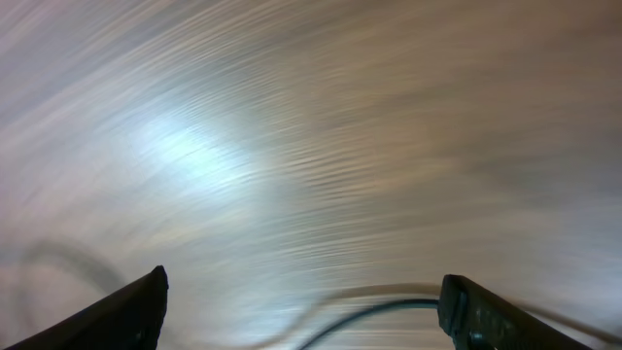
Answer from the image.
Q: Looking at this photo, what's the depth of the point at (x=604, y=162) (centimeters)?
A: 16
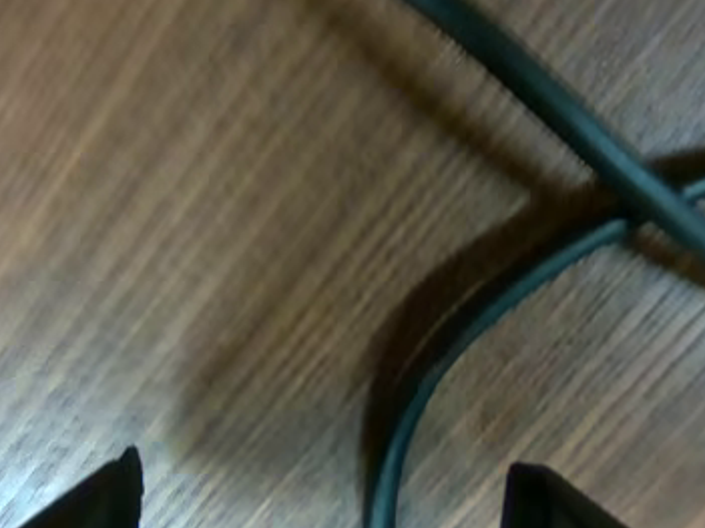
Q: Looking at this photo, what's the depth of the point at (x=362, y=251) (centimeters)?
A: 10
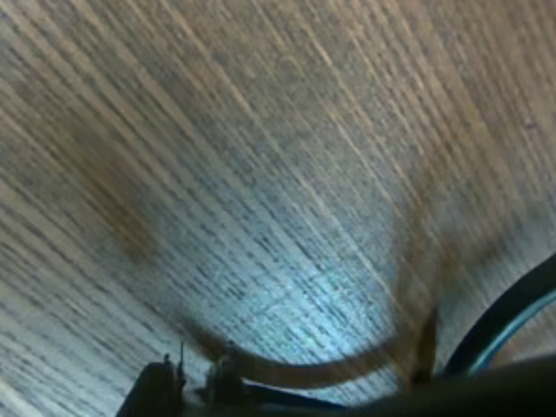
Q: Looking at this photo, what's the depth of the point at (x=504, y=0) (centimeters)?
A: 11
